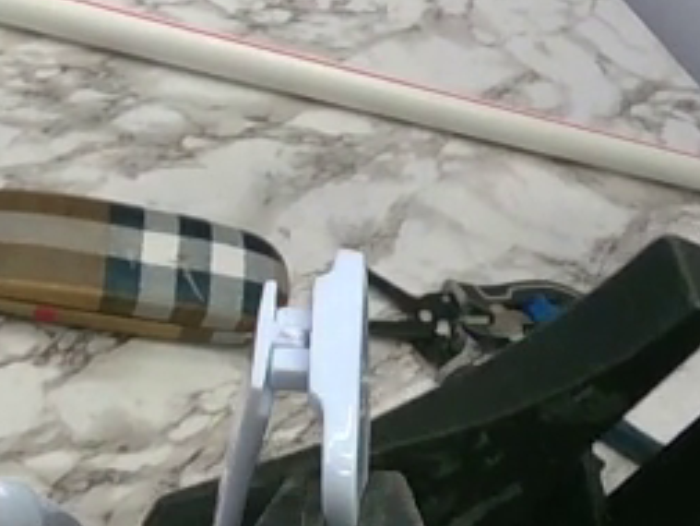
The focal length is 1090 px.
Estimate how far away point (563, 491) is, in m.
0.23
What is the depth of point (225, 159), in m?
0.63
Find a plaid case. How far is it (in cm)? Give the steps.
Location: (48, 258)
Opposite edges: (112, 331), (129, 205)
Size in the image = √((129 - 112)² + (331 - 205)²) = 127 px
True size ≈ 6.2 cm
Depth = focal length × true size / size in the image = 1090 × 6.2 / 127 = 53.2 cm
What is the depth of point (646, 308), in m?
0.20
